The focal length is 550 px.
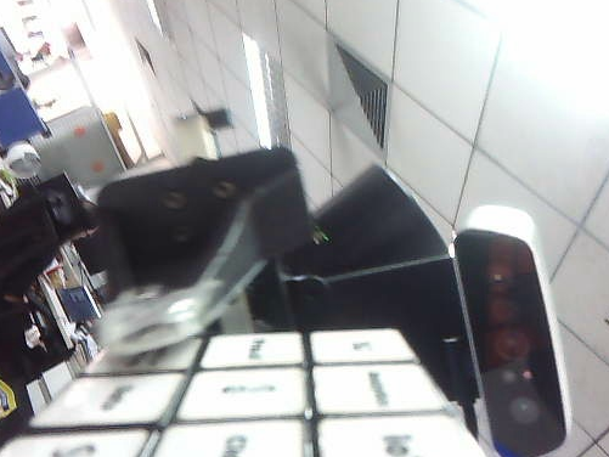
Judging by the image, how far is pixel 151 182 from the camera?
0.168 m

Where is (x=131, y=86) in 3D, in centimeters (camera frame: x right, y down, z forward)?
(-184.9, -151.8, 599.7)

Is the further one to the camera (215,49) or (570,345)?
(215,49)

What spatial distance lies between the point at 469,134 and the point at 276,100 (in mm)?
1746

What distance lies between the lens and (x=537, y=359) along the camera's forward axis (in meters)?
0.168

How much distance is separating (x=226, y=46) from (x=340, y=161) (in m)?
1.335

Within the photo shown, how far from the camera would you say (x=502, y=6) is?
195.3 centimetres

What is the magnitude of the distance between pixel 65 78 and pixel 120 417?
248.30 inches

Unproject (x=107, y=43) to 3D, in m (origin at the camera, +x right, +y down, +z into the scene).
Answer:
(-2.068, -1.948, 5.901)

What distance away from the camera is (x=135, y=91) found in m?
6.005

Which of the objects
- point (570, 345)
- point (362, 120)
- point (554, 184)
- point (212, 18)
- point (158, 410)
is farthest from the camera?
point (212, 18)

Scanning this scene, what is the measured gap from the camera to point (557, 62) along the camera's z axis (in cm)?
187.5

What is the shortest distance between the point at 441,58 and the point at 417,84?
0.730 ft

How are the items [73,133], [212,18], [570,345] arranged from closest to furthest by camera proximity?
[570,345]
[212,18]
[73,133]

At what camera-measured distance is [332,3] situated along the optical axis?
9.103ft

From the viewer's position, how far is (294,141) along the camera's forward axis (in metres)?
3.909

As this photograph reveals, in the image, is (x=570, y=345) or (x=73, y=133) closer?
(x=570, y=345)

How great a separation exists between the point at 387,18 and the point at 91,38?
432.2 cm

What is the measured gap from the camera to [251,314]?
0.191m

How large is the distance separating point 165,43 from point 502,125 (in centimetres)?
377.2

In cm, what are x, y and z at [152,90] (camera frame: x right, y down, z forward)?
(-165.9, -150.8, 610.6)

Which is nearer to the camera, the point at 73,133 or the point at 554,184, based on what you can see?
the point at 554,184

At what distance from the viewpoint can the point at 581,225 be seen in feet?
6.991
